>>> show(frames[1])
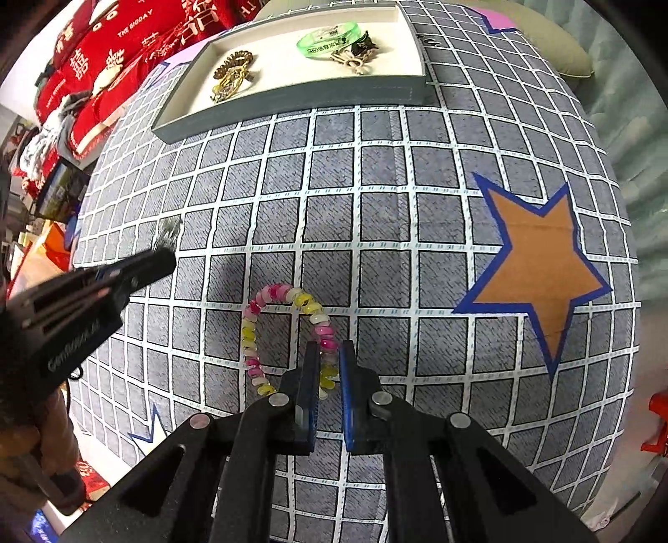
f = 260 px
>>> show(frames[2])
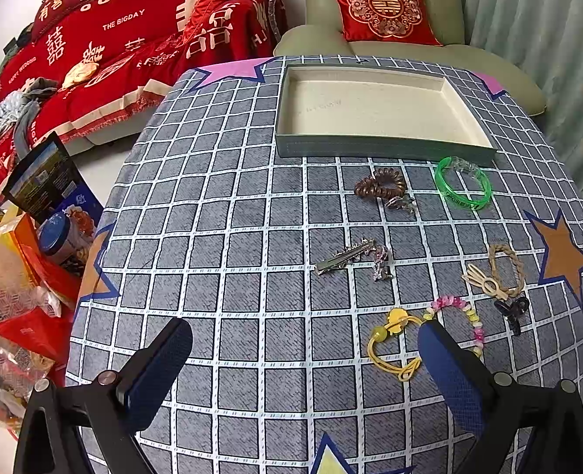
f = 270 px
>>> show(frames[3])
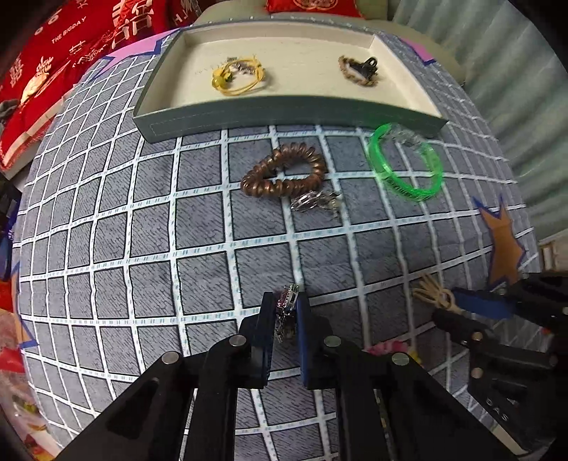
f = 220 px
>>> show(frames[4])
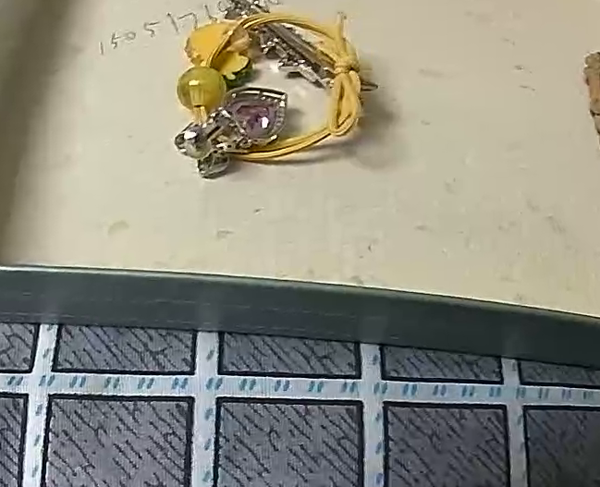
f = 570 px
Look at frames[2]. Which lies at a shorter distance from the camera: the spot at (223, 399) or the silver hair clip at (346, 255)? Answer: The spot at (223, 399).
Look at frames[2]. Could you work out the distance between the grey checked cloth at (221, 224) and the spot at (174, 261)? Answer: 6.3 centimeters.
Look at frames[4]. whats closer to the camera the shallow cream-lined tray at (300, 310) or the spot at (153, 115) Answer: The shallow cream-lined tray at (300, 310).
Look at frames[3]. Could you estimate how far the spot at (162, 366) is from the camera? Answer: 5.8 centimeters.
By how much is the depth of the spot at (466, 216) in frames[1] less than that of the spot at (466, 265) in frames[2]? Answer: 7.3 centimeters.
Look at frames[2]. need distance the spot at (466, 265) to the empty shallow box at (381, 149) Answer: 16.2 centimeters.
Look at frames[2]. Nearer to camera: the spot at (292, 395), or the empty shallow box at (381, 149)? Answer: The spot at (292, 395).
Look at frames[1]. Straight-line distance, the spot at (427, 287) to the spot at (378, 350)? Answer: 5.1 centimeters.
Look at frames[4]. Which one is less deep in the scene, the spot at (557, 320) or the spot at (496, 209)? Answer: The spot at (557, 320).
